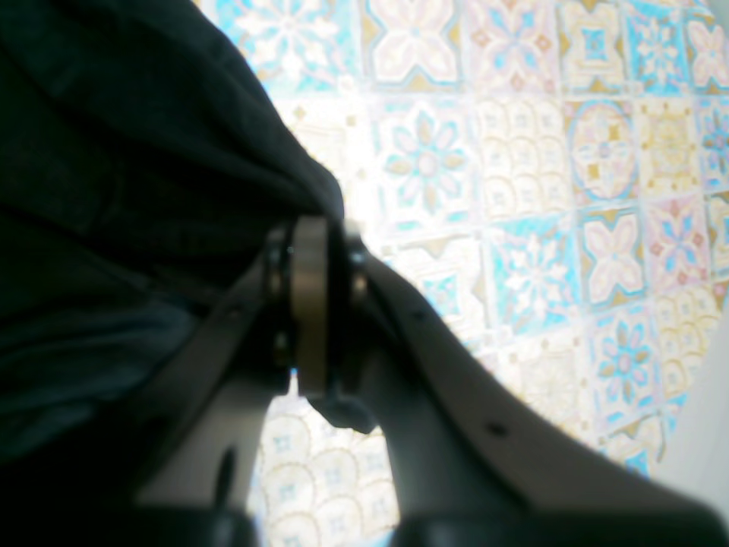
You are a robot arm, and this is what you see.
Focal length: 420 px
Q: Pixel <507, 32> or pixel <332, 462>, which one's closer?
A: pixel <332, 462>
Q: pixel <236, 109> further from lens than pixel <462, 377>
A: yes
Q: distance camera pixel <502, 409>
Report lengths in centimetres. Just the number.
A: 6.3
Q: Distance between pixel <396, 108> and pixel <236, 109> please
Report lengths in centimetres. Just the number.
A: 12.7
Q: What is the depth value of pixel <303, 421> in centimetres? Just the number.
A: 23.9
